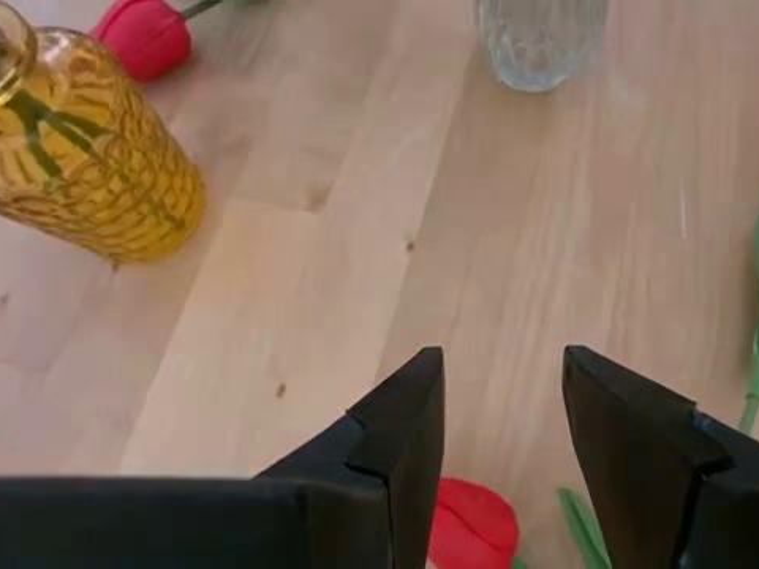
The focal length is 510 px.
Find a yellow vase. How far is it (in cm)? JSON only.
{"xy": [65, 157], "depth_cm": 17.0}
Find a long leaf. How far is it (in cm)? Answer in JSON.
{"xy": [582, 522], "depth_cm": 19.8}
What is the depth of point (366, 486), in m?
0.06
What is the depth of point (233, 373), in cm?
21.9
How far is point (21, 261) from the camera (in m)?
0.24
